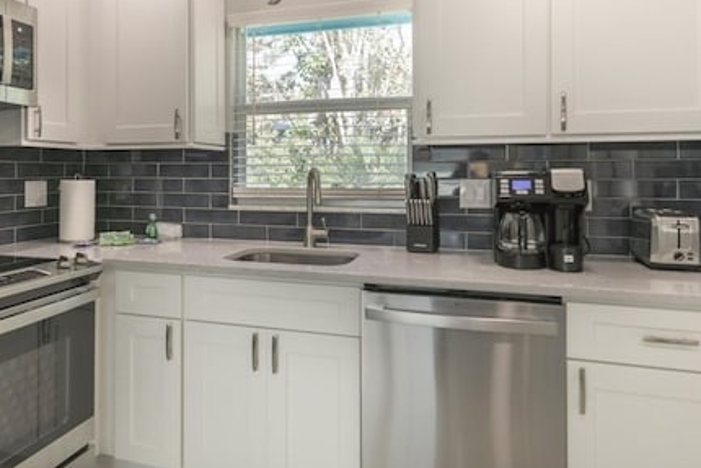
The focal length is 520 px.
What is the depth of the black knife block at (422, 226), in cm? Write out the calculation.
Edge pixels: (422, 198), (422, 252)
True size ≈ 23.5 cm
Size in pixels = 252 - 198 = 54 px
Distance = focal length * true size / size in pixels = 520 * 23.5 / 54 = 226.3 cm
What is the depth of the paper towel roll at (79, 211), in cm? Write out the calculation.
Edge pixels: (77, 178), (77, 243)
True size ≈ 33.0 cm
Size in pixels = 243 - 178 = 65 px
Distance = focal length * true size / size in pixels = 520 * 33.0 / 65 = 264.0 cm
